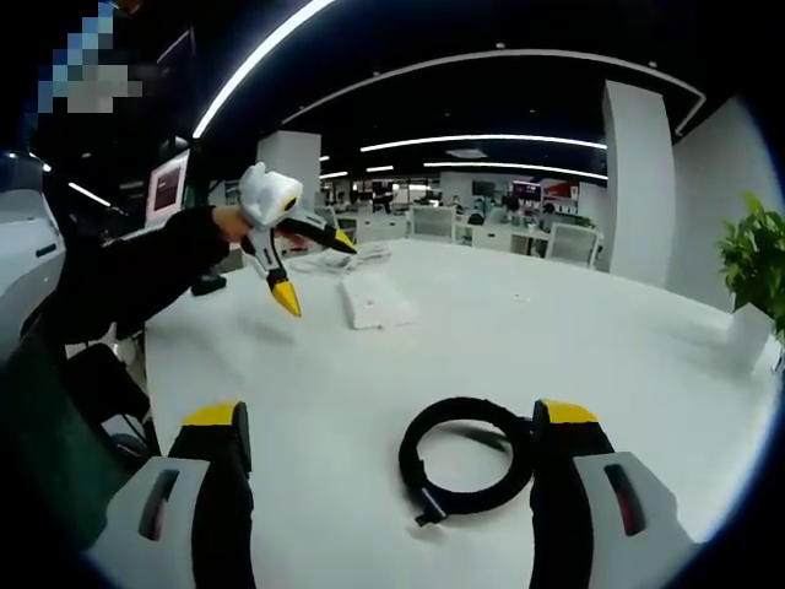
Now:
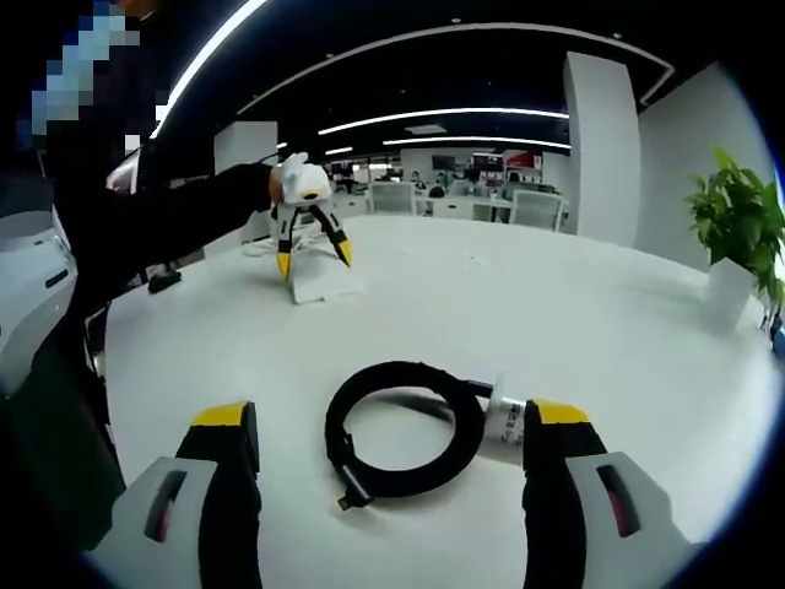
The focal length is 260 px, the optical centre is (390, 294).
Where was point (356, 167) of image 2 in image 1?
[396, 186]
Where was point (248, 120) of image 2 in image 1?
[292, 130]
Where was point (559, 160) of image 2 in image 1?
[596, 191]
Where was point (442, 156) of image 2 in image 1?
[482, 182]
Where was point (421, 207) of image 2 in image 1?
[459, 233]
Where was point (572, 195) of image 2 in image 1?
[607, 228]
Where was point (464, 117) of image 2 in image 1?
[504, 143]
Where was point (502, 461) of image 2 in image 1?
hidden
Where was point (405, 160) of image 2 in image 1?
[445, 183]
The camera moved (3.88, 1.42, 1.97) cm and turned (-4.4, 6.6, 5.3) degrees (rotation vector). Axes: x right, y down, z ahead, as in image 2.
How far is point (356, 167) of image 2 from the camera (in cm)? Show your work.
In image 1: (396, 186)
Lens distortion: too large to triangulate
Depth by eye ≈ 539.2 cm
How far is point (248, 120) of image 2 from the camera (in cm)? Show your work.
In image 1: (292, 130)
Lens distortion: too large to triangulate
Depth by eye ≈ 378.9 cm
